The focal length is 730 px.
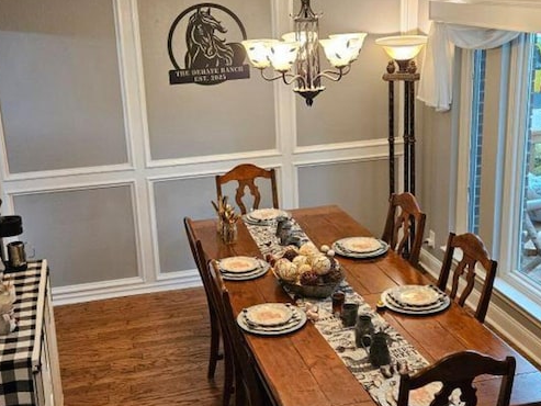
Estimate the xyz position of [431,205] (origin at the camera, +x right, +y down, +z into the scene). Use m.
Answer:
(1.21, 0.02, 5.44)

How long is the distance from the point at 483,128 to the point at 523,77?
1.63ft

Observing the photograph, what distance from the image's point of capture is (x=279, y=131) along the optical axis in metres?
5.34

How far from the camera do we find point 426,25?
5.15 metres

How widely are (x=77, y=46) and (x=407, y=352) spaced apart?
124 inches

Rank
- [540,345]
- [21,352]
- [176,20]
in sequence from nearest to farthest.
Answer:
[21,352] → [540,345] → [176,20]

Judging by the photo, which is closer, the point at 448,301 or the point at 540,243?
the point at 448,301

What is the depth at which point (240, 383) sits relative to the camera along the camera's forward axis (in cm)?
346

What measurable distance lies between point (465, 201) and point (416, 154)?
0.67m

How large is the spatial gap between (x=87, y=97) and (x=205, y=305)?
5.47ft

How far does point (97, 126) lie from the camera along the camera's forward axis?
5038 millimetres

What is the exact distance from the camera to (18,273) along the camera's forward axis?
3728 mm

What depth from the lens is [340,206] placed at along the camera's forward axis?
5.66 m

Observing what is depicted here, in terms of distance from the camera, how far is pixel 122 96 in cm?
501

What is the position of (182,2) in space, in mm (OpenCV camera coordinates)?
(-597, -1361, 4922)

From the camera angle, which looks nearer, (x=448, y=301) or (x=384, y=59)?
(x=448, y=301)

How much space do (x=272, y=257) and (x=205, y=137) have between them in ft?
5.55

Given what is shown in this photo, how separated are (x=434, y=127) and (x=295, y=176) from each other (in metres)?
1.08

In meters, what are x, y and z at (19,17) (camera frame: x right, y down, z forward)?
(-1.63, -1.21, 4.72)

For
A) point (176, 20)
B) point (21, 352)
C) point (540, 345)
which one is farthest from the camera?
point (176, 20)

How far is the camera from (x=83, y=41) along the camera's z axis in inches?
191

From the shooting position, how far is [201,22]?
497 centimetres

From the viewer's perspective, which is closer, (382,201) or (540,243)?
(540,243)
